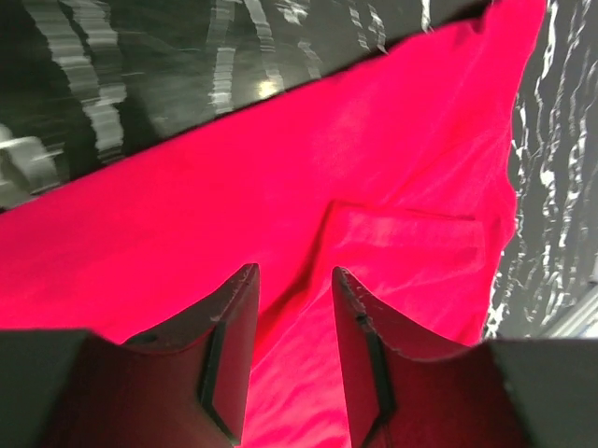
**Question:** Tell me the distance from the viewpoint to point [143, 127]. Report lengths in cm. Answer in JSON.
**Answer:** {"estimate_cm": 14.8}

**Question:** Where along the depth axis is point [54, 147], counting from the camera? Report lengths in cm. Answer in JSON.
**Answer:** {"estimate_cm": 13.4}

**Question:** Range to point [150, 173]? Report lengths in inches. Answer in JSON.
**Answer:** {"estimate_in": 6.0}

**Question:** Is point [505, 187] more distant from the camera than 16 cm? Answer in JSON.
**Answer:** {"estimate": true}

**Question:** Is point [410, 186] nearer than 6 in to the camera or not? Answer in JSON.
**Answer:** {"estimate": false}

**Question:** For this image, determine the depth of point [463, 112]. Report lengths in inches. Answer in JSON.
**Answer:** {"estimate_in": 9.6}

